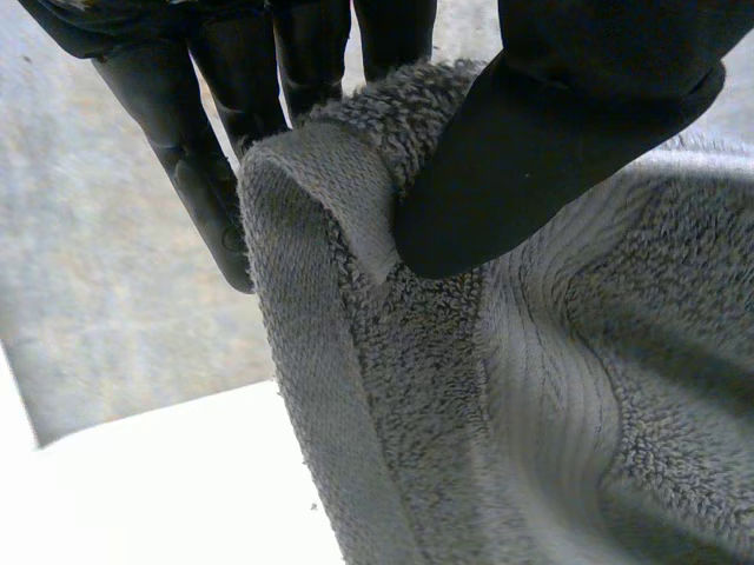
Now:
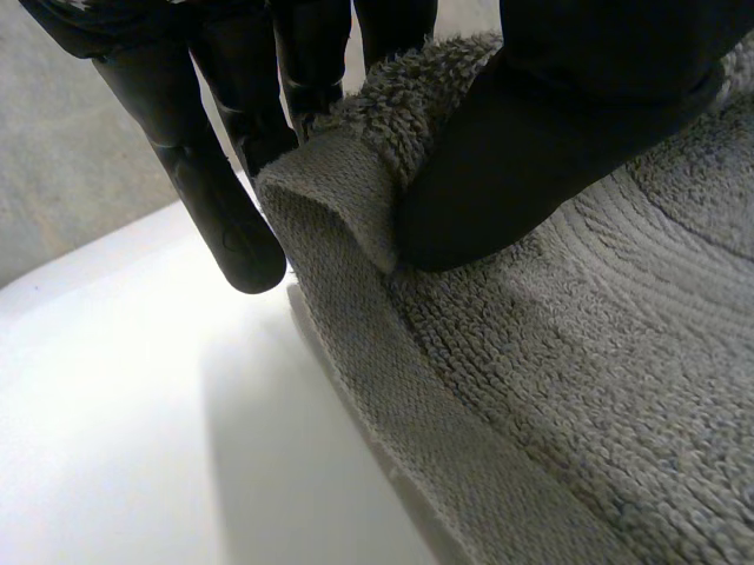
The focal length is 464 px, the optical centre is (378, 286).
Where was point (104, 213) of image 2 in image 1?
[153, 395]
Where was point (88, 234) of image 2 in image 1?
[135, 410]
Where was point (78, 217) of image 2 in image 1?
[133, 394]
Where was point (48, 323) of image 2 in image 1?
[74, 500]
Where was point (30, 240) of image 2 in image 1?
[90, 406]
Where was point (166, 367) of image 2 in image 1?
out of view
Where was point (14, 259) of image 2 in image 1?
[73, 419]
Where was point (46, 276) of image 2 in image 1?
[90, 442]
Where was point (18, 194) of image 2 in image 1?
[96, 371]
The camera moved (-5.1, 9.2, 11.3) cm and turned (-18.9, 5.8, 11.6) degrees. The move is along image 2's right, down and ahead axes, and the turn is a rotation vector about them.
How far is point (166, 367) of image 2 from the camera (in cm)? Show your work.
Same point in image 1: out of view, so can't triangulate
Depth ≈ 25.5 cm
